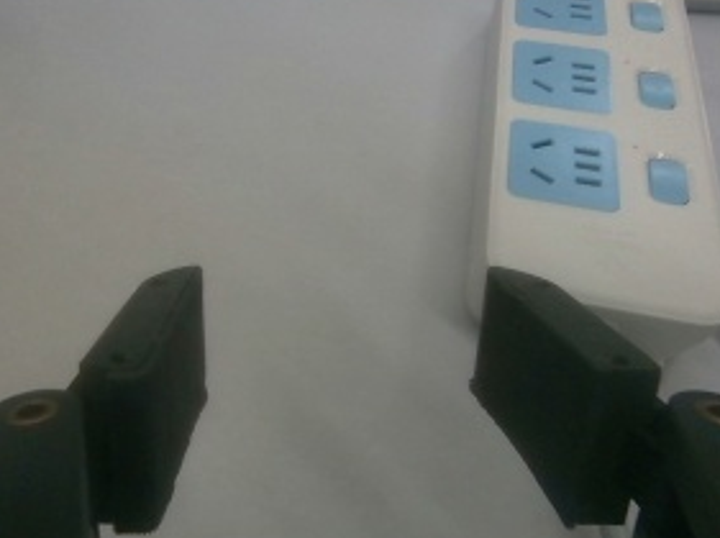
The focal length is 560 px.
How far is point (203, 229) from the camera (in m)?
0.206
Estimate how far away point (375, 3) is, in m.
0.269
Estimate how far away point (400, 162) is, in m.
0.219
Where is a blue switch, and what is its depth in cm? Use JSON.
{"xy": [646, 16], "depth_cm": 21.5}
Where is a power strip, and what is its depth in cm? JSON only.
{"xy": [598, 195], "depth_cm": 17.2}
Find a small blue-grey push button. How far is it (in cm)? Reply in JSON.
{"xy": [670, 188], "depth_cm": 17.3}
